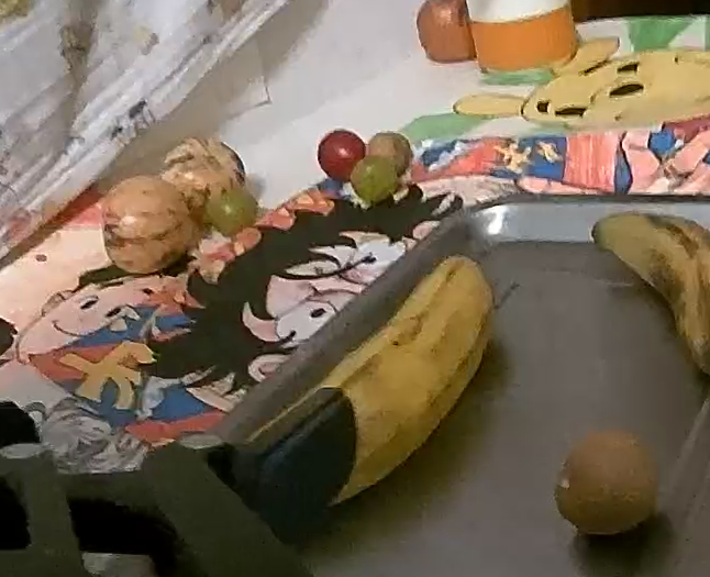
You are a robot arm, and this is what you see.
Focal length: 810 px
Give the depth of the brown round fruit near (608, 481) relative to the camera. (in centimeters) Reply in plain English.
Answer:
The camera is 20.3 cm from the brown round fruit near (608, 481).
What's the camera's distance to the apple near (445, 25), in centimeters? Reply in plain English.
Answer:
Estimated at 66.5 cm.
How far is the point at (287, 32) from me, looking through this camera, in centimeters? Reply in plain English.
Answer:
The depth is 63.2 cm.
From this vantage point, how far off is the point at (415, 182), in centimeters? Reply in plain English.
Answer:
About 47.7 cm from the camera.
Is the point at (692, 559) or is the red berry near (341, 152) the farther one from the camera? Reply in plain English.
Answer:
The red berry near (341, 152) is farther.
Range to the point at (466, 397), in centimeters? Reply in plain English.
Answer:
It's about 28.9 cm away.
Now determine: the point at (429, 244) or the point at (17, 87), which is farther from the camera? Reply in plain English.
Answer:
It's the point at (17, 87).
distance the red berry near (341, 152) and the apple near (445, 25)
(in centimeters) Reply in plain English.
Answer:
I get 22.9 cm.
